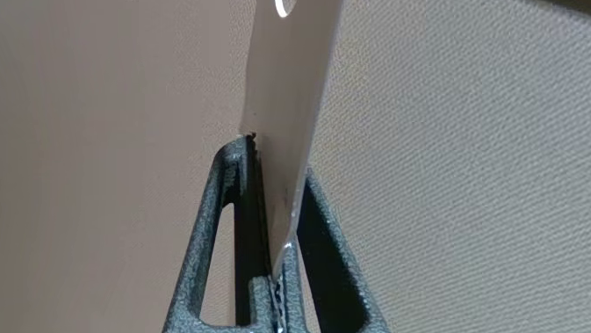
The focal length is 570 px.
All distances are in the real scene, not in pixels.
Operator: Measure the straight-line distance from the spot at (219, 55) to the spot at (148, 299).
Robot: Just about 168 mm.
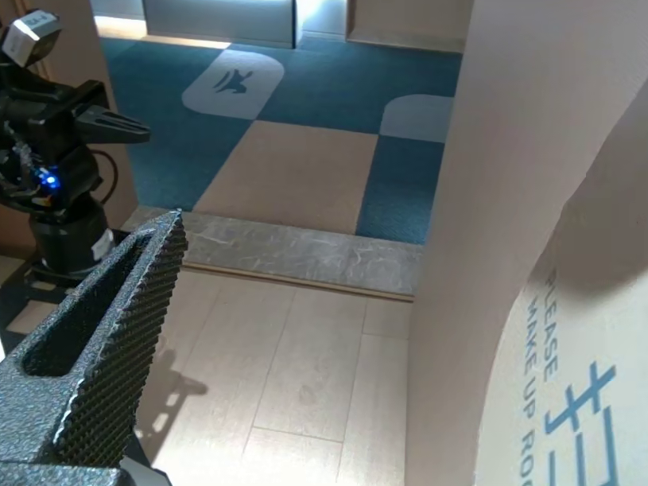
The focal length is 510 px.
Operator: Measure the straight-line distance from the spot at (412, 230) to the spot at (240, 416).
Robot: Just about 819 mm.
